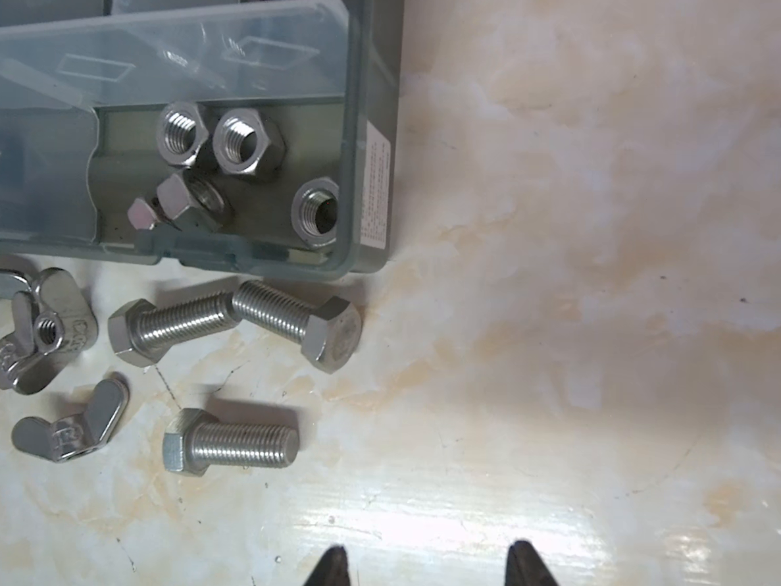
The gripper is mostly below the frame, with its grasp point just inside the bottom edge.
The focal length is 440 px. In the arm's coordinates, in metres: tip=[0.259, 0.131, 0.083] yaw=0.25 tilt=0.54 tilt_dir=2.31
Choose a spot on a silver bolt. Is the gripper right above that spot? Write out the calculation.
Silver bolt: pixel (201, 440)
Going straight down, the gripper lands at: (488, 470)
Offset right in the picture ≈ -0.115 m
Offset up in the picture ≈ 0.007 m
Picture right, in the arm's axes = (cos(yaw), sin(yaw)) = (cos(0.25), sin(0.25)) = (0.969, 0.247)
Picture up, in the arm's axes = (-sin(yaw), cos(yaw)) = (-0.247, 0.969)
Move = offset right × picture right + offset up × picture up = -0.115 × (0.969, 0.247) + 0.007 × (-0.247, 0.969) = (-0.113, -0.022) m
Goal = tip + move = (0.259, 0.131) + (-0.113, -0.022) = (0.146, 0.109) m
Distance to move = √((-0.113)² + (-0.022)²) = 0.115 m
Lined up (within 0.02 m)? 0.115 ≥ 0.02, so no
